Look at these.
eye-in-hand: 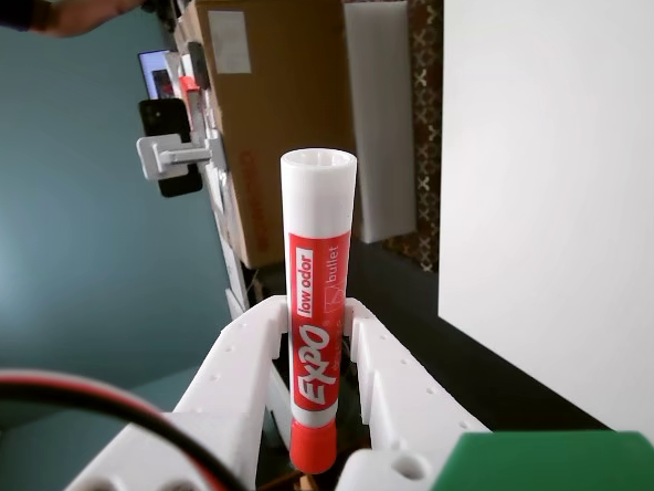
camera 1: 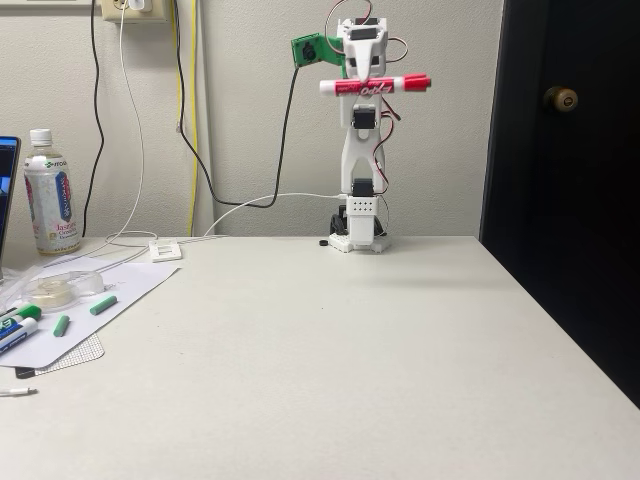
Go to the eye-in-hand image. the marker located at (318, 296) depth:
0.4 feet
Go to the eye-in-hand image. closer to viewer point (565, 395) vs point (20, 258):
Point (565, 395)
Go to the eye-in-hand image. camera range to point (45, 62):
8.4 feet
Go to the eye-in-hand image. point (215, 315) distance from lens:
11.4 feet
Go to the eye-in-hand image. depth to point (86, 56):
8.6 feet
